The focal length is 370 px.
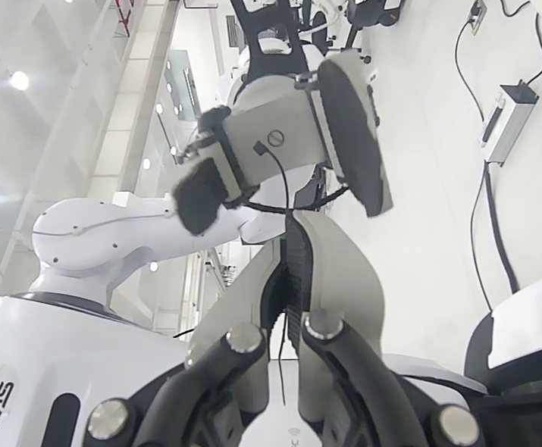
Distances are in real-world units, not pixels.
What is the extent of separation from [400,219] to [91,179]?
4.37 meters

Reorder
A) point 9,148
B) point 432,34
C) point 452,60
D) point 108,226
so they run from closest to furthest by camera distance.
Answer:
point 108,226 → point 452,60 → point 432,34 → point 9,148

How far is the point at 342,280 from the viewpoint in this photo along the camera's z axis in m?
0.10

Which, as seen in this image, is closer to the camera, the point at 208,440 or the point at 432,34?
the point at 208,440

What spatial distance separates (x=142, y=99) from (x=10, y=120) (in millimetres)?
1933

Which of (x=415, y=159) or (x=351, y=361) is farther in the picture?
(x=415, y=159)

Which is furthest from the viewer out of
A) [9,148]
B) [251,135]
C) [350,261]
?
[9,148]

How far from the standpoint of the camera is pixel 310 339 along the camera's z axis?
0.09 m

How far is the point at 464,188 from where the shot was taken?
1573 millimetres

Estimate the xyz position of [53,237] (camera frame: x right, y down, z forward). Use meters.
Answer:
(-0.279, 0.016, 0.456)

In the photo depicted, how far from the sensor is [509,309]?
30.71 inches

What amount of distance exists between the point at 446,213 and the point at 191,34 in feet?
19.13

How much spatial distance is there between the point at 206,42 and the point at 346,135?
674.8cm

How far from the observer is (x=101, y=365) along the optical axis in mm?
354

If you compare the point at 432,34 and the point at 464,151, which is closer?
the point at 464,151

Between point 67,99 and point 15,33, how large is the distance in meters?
0.95

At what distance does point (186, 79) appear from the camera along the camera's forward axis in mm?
6268

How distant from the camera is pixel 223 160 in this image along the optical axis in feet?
0.60

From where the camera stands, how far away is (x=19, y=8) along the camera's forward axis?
4.00 metres

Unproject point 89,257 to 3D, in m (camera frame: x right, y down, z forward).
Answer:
(-0.234, 0.042, 0.460)

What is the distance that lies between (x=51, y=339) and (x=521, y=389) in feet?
2.86

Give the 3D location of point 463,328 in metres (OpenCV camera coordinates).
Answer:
(0.797, 0.426, 1.474)

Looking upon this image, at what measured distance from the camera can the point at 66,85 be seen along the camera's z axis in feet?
15.58
